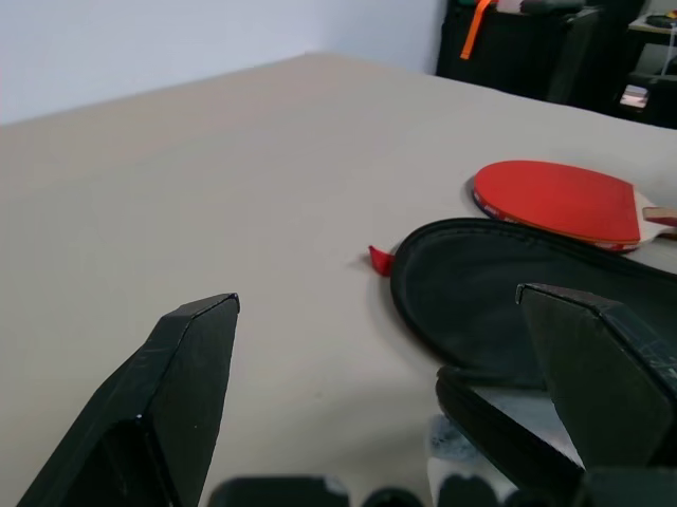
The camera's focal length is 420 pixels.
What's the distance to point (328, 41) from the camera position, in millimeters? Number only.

836

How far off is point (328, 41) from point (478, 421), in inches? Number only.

34

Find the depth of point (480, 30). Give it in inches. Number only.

45

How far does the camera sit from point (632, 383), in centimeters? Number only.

7

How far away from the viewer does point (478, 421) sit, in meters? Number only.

0.10

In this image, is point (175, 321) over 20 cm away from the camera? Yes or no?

no

